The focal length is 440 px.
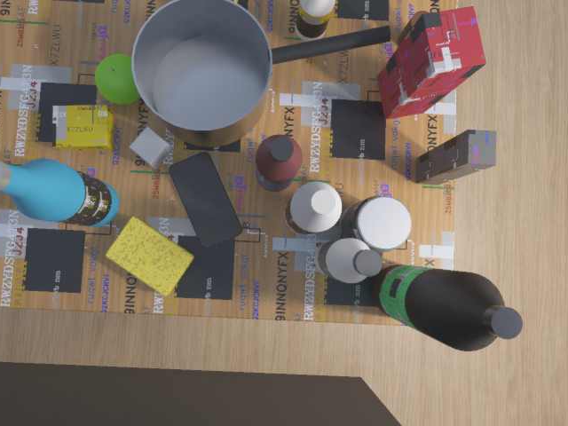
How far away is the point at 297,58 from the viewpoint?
640 mm

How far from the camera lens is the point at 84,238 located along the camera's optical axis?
708mm

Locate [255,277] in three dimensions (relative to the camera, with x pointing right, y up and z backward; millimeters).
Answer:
(-47, -105, -723)

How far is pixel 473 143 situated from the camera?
1.893ft

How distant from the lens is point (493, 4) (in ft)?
4.82

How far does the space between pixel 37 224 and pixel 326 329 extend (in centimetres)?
89.6

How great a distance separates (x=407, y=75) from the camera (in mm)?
636

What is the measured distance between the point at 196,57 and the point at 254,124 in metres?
0.15

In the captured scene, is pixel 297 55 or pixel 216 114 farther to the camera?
pixel 216 114

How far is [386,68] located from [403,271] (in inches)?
12.55

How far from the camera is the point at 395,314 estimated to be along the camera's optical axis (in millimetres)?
638

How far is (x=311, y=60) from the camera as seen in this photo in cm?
75.9

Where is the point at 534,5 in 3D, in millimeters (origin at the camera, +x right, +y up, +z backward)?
(812, 673, -1479)

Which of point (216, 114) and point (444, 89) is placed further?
point (216, 114)

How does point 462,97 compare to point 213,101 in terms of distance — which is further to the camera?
point 462,97

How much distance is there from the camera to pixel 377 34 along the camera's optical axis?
0.62 m

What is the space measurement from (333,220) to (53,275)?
1.503ft
